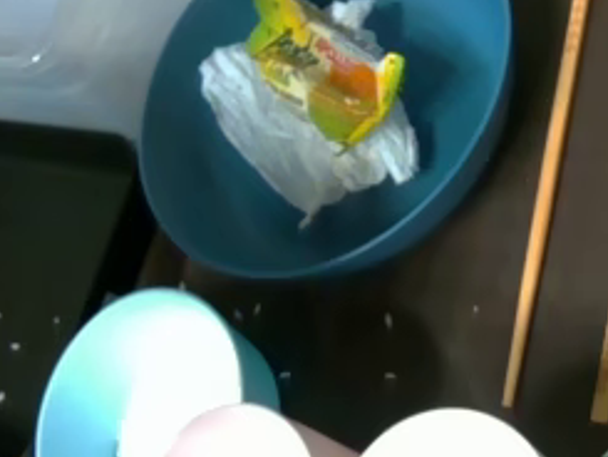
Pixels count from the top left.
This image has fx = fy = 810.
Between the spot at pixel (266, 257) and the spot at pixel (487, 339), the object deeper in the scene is the spot at pixel (266, 257).
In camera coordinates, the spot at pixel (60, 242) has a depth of 20.4 in.
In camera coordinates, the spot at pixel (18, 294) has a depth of 20.6 in.
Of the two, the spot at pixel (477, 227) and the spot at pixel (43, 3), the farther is the spot at pixel (43, 3).
